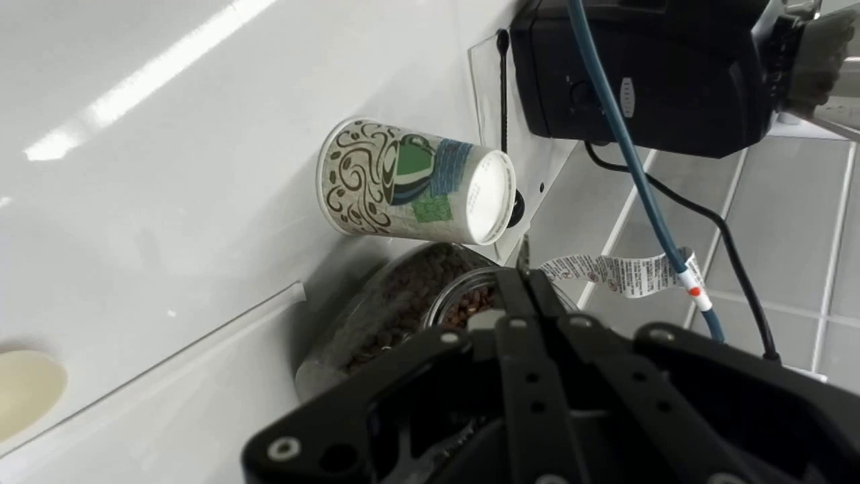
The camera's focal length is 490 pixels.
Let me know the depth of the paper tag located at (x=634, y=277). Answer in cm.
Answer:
41.2 centimetres
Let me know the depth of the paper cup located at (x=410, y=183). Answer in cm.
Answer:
30.7 centimetres
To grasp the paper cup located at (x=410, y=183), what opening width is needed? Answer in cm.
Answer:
6.9 centimetres
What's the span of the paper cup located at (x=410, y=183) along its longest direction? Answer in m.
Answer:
0.136 metres
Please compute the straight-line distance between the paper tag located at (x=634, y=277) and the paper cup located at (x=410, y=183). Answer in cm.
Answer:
22.0 centimetres
